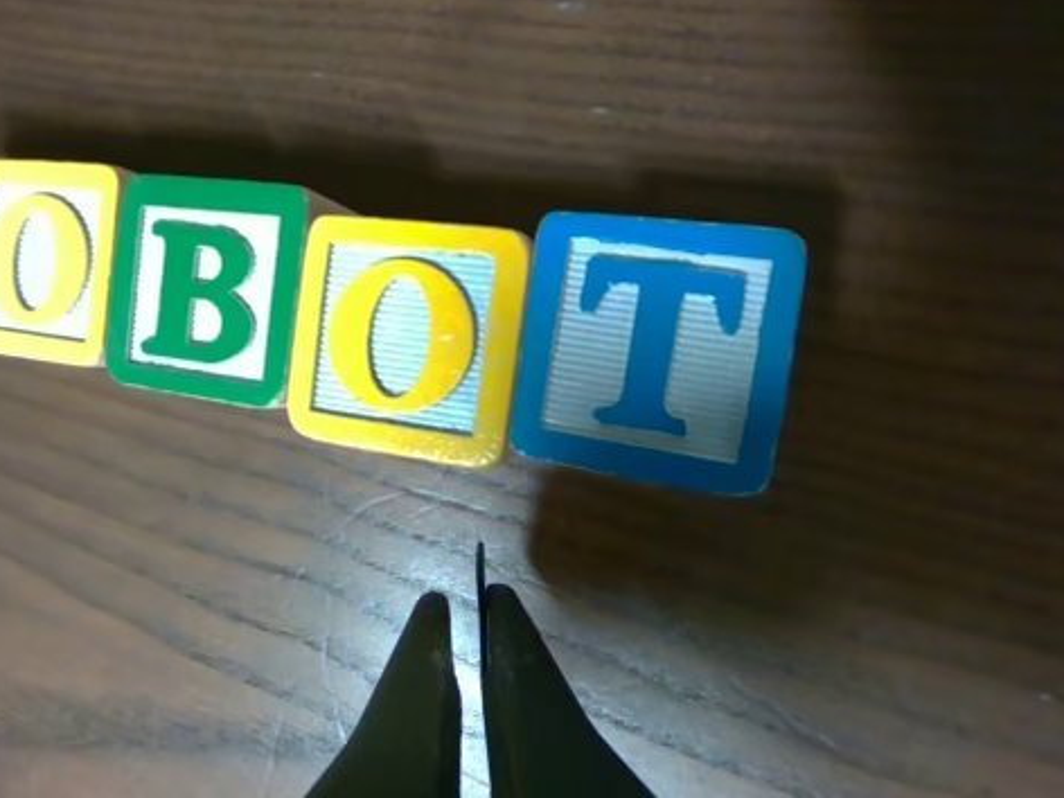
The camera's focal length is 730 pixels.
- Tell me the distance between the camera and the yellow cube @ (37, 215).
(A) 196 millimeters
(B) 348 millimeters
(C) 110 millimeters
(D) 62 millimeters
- C
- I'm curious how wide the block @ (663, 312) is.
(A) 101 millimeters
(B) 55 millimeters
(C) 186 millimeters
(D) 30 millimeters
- D
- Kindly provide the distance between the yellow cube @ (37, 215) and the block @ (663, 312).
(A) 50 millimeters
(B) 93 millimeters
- B
